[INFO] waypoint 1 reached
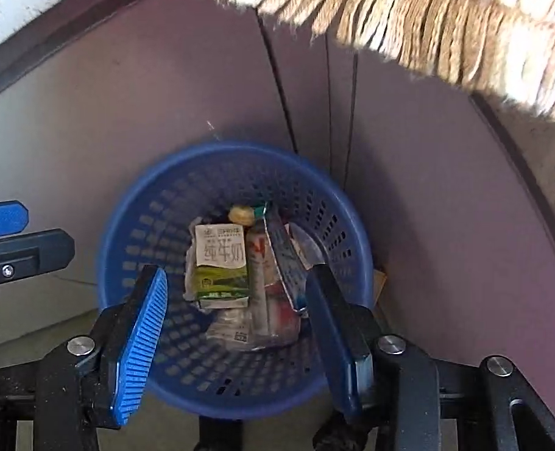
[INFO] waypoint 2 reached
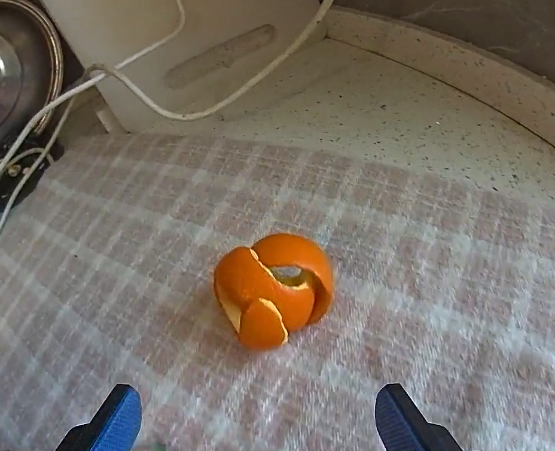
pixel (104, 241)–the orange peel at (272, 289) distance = 18 cm
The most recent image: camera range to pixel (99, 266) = 25 cm
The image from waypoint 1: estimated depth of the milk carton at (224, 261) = 46 cm
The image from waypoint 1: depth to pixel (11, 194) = 28 cm
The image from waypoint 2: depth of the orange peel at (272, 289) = 15 cm
